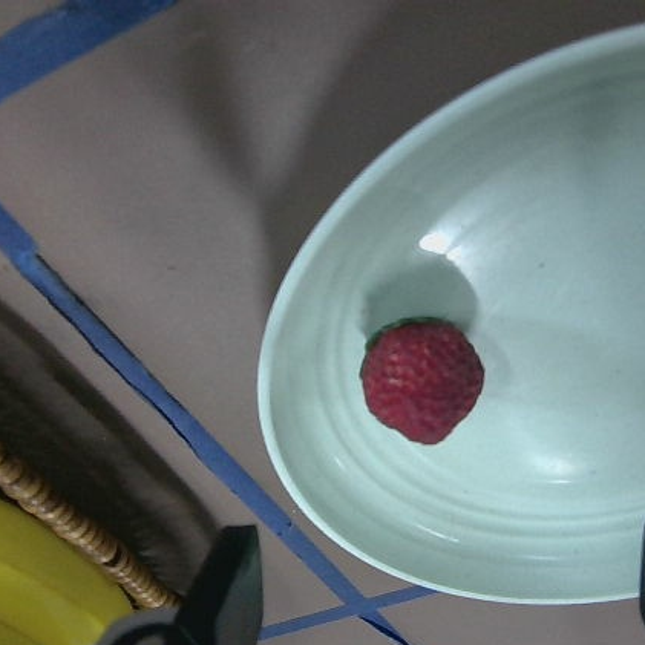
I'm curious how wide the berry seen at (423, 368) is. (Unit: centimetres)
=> Looks like 3.2 centimetres.
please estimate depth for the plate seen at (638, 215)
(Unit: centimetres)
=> Looks like 17.8 centimetres.
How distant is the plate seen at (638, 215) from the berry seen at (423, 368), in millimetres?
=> I get 65 millimetres.
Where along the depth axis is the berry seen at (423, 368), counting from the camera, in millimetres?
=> It's roughly 179 millimetres from the lens.
